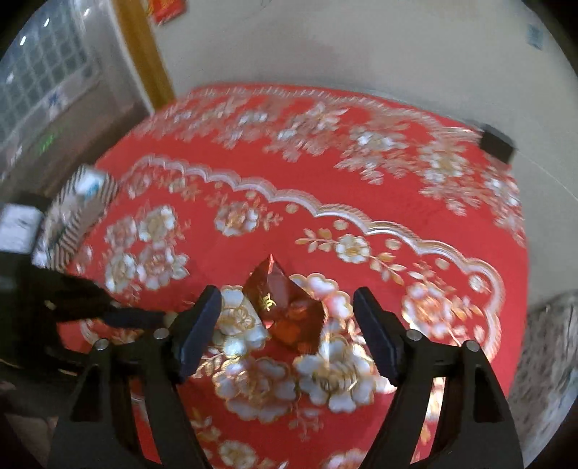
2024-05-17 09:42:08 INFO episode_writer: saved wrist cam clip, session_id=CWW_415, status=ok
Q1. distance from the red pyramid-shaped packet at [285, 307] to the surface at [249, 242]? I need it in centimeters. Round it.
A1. 9

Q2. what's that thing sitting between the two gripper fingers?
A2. It's a small, shiny, dark red packet with a pointed top.

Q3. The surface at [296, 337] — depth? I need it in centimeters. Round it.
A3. 14

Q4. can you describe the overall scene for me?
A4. A black two-finger gripper is reaching over a table covered with a red floral cloth. The view is tilted, with a pale floor around the table and a blurry background at the upper left.

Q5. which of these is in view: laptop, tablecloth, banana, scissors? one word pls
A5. Tablecloth

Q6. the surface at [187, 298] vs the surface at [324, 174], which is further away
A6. surface at [324, 174]

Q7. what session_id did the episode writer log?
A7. The logged session_id is CWW_415.

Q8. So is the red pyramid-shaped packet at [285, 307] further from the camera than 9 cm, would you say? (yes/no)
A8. yes

